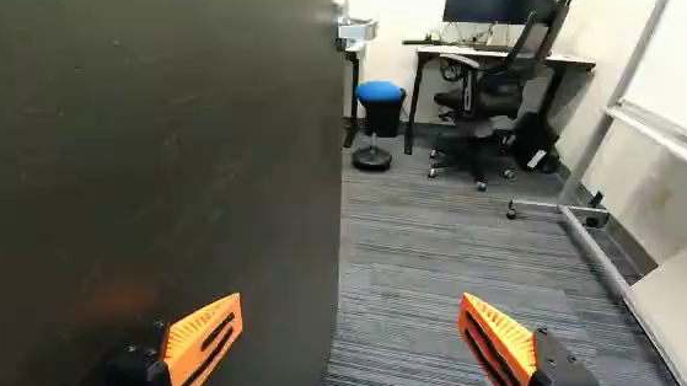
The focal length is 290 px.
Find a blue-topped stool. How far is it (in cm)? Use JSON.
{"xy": [381, 97], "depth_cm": 196.1}
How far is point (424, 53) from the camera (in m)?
2.162
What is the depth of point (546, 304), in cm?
131.8
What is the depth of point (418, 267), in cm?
149.1
